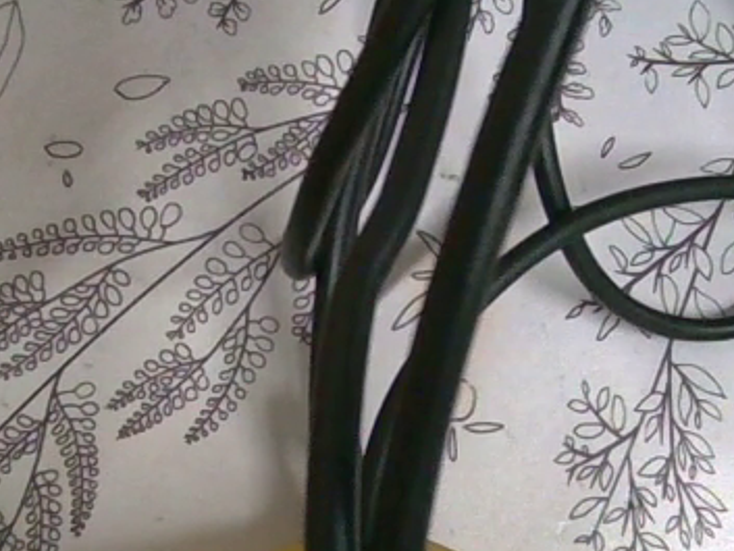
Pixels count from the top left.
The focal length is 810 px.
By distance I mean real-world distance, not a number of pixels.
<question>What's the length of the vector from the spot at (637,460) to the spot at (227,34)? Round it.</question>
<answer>8 centimetres</answer>
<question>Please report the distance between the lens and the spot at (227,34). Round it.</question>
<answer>11 centimetres</answer>
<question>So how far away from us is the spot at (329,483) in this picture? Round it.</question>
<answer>6 centimetres</answer>
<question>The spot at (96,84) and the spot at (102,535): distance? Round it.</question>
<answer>6 centimetres</answer>
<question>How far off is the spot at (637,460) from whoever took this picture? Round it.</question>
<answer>11 centimetres</answer>
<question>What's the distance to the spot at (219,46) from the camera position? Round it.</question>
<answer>11 centimetres</answer>
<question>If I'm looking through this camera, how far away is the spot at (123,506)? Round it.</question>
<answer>9 centimetres</answer>
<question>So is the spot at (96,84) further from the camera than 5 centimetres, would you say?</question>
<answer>yes</answer>
